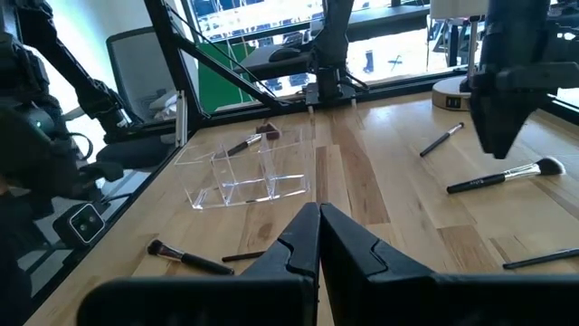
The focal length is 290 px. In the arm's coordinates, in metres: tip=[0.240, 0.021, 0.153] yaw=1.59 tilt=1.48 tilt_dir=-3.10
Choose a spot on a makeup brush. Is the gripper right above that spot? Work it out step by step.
Makeup brush: pixel (157, 249)
Going straight down, the gripper lands: below the picture
Error right in the picture ≈ -0.222 m
Error up in the picture ≈ 0.191 m
Picture right, in the arm's axes = (cos(yaw), sin(yaw)) = (cos(1.59), sin(1.59)) = (-0.019, 1.000)
Picture up, in the arm's axes = (-sin(yaw), cos(yaw)) = (-1.000, -0.019)
Move = error right · picture right + error up · picture up = -0.222 · (-0.019, 1.000) + 0.191 · (-1.000, -0.019) = (-0.187, -0.226) m
Target = tip + move = (0.240, 0.021) + (-0.187, -0.226) = (0.053, -0.205) m
Length of the move = √((-0.187)² + (-0.226)²) = 0.293 m
Lined up (within 0.02 m)? 0.293 ≥ 0.02, so no
